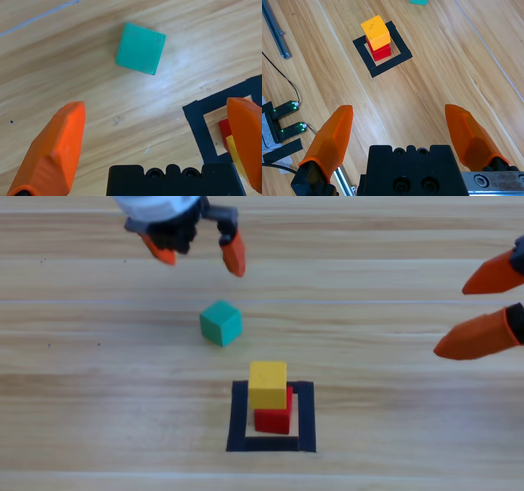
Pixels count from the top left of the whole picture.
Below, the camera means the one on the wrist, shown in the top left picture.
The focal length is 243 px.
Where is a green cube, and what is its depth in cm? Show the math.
Pixel: (140, 47)
Edges: (119, 42), (160, 55)
Size in the image = √((160 − 119)² + (55 − 42)²) = 43 px
True size ≈ 4.1 cm
Depth = focal length × true size ÷ size in the image = 243 × 4.1 ÷ 43 = 23.2 cm
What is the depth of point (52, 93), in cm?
27.1
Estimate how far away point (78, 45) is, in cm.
25.9
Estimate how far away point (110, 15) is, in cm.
25.3
